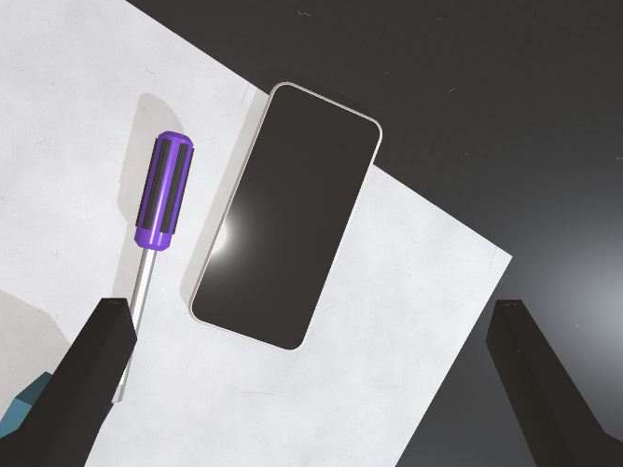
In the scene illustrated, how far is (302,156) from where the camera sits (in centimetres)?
27.4

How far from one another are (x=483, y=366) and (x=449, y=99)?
0.552 feet

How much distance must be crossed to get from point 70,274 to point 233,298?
0.289 feet

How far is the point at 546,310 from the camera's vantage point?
314mm

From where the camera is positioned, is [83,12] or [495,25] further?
[495,25]

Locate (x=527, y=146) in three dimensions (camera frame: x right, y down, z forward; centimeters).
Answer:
(13.7, -5.5, 30.9)

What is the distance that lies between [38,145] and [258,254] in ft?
0.426

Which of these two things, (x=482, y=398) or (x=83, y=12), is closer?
(x=83, y=12)

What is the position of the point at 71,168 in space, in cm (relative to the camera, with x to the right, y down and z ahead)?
(-12.9, -3.5, 25.9)

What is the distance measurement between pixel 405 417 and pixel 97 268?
0.655 ft

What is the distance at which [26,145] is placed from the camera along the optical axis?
0.837 feet

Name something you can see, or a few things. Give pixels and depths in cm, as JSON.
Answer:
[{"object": "phone", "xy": [285, 219], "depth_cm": 27.3}, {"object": "screwdriver", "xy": [158, 217], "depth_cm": 25.0}]

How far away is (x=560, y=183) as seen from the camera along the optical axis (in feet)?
1.031

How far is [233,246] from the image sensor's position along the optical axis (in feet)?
0.880

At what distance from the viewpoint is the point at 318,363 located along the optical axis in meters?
0.287

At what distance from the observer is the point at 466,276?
0.994 feet

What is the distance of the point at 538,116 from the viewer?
1.018 ft
